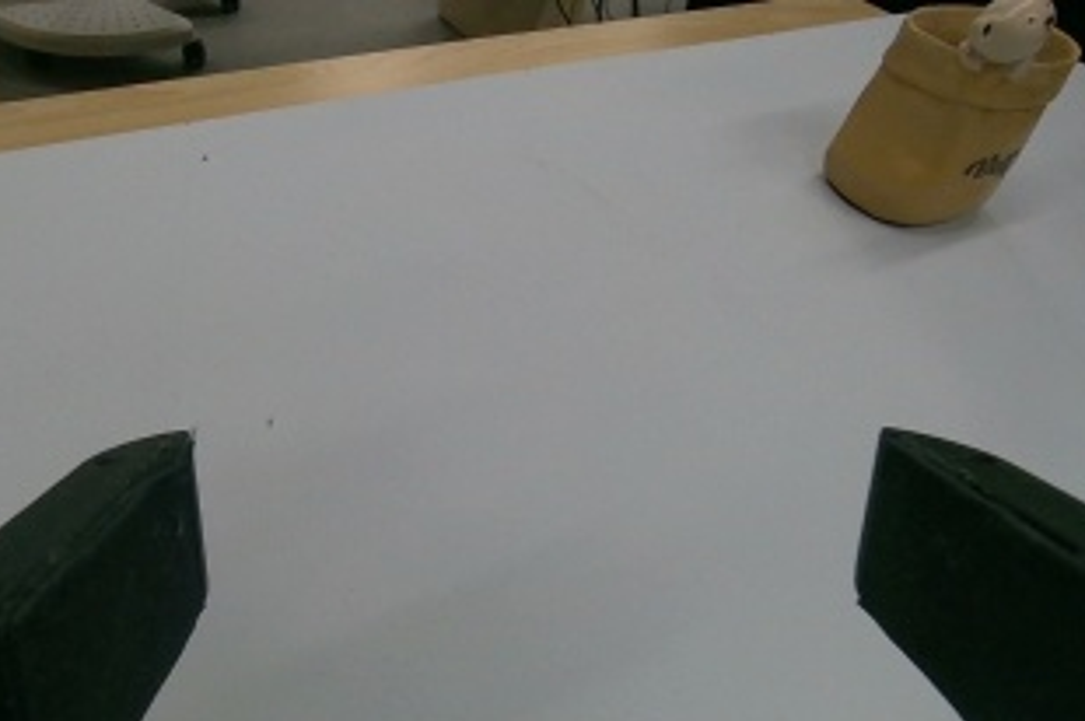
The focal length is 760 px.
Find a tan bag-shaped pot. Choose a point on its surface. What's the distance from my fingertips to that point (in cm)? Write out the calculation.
Where the fingertips would meet: pixel (516, 470), depth ≈ 11.4 cm
Tan bag-shaped pot: pixel (943, 117), depth ≈ 32.9 cm
Ahead = object depth - fingertip depth = 32.9 - 11.4 = 21.5 cm
Right of the fingertips ≈ 20.5 cm
Down from the fingertips ≈ -14.0 cm
Straight-line distance = √(ahead² + right² + down²) = √(21.5² + 20.5² + (-14.0)²) = 32.8 cm
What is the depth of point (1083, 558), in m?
0.07
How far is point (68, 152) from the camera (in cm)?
35.4
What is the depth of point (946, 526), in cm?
8.0
